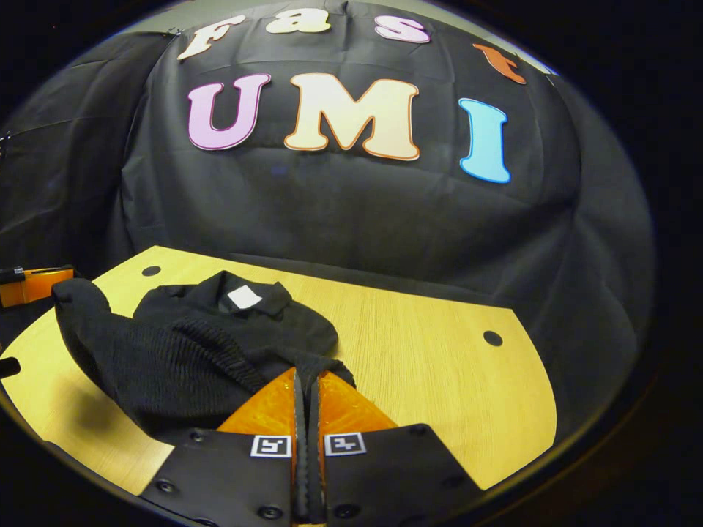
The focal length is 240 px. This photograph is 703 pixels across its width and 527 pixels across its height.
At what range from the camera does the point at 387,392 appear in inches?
10.82

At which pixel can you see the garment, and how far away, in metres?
(189, 351), 0.118 metres

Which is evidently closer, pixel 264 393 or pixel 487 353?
pixel 264 393

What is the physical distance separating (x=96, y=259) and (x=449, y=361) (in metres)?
1.207

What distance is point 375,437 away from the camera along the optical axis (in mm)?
64

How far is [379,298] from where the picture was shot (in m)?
0.505

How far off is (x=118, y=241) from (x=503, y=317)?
1.329 metres

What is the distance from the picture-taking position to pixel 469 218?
63.1cm

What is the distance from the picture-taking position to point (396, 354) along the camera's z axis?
0.350m

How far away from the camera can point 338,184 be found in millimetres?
609

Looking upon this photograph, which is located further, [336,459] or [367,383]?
[367,383]

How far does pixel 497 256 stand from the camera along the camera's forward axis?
2.221 ft

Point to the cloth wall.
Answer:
(350,212)

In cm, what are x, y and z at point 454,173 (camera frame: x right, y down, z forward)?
(29.6, -28.4, 58.6)

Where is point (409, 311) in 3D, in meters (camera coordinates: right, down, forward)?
(0.122, 0.106, 0.474)

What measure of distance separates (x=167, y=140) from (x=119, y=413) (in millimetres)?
857

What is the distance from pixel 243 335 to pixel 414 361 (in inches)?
10.46

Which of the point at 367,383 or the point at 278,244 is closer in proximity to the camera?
the point at 367,383

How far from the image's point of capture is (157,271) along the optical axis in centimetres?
43.8
